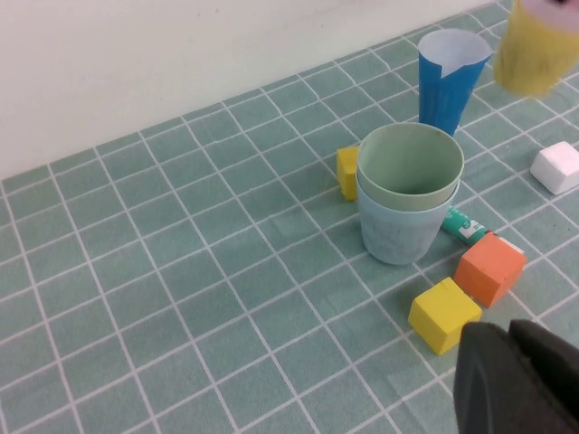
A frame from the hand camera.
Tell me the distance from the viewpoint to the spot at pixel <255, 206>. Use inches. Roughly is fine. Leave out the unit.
21

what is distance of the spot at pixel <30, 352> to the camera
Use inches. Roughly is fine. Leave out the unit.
17

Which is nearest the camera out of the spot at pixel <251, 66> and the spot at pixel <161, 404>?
spot at pixel <161, 404>

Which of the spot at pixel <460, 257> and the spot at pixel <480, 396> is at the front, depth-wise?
spot at pixel <480, 396>

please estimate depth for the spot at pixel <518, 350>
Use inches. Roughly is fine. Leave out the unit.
4

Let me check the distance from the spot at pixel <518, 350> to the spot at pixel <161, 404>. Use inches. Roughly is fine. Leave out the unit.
14

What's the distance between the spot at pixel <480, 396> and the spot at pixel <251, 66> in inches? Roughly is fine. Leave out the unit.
22

